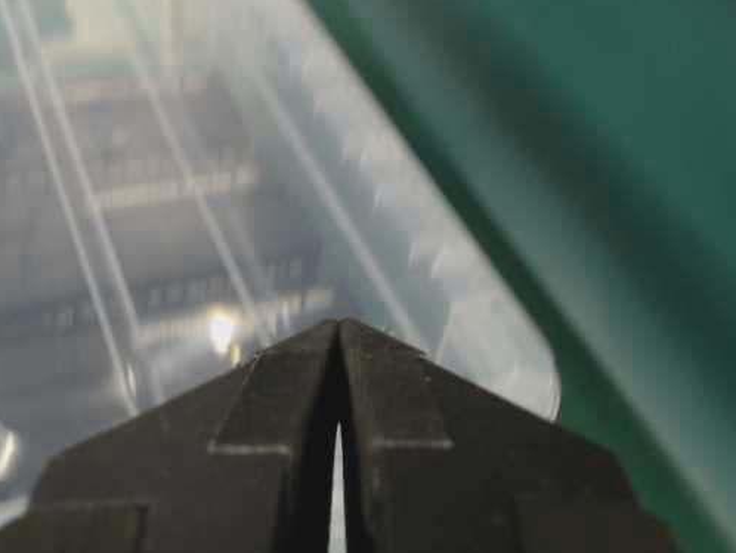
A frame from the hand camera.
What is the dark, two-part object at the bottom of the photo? It looks like the pair of fingers of the gripper.
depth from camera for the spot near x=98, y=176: 41.5 cm
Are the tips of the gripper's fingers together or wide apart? Together, or nearly so
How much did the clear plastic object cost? The photo can't tell us that.
